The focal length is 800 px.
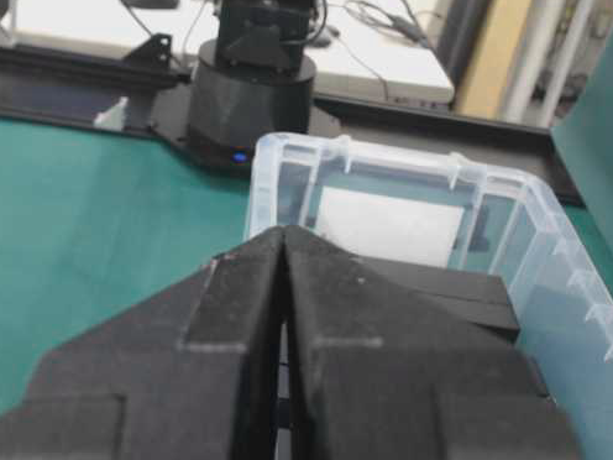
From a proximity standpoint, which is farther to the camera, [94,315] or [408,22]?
[408,22]

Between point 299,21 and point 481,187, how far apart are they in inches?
10.01

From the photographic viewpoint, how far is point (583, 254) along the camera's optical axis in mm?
420

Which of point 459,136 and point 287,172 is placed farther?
point 459,136

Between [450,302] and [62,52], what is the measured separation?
545 mm

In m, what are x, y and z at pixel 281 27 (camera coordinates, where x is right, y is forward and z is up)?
(-0.021, 0.654, 0.165)

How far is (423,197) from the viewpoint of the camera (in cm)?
47.6

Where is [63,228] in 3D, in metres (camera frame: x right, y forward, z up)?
(-0.179, 0.588, 0.001)

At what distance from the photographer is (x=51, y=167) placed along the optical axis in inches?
25.84

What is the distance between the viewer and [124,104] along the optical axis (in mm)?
734

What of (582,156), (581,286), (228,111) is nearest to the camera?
(581,286)

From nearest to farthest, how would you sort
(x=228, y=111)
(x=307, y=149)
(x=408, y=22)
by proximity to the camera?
1. (x=307, y=149)
2. (x=228, y=111)
3. (x=408, y=22)

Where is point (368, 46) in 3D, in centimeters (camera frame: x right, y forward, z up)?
(8.5, 109.0, 24.9)

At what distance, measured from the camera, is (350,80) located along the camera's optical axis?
3.254 ft

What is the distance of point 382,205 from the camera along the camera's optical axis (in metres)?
0.478

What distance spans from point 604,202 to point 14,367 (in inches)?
20.61

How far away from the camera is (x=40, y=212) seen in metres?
0.600

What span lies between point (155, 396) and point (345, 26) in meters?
1.110

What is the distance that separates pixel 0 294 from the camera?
513mm

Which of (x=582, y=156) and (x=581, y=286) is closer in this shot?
(x=581, y=286)

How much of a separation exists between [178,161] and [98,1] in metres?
0.431

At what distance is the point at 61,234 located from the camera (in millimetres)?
582

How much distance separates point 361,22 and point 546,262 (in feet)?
2.662
